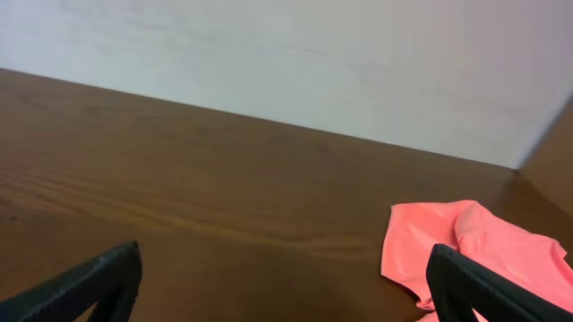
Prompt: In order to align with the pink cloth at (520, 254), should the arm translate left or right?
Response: right

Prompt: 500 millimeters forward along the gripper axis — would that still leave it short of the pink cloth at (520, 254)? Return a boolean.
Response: False

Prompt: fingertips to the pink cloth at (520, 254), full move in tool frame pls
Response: Right 309 millimeters, down 199 millimeters, forward 223 millimeters

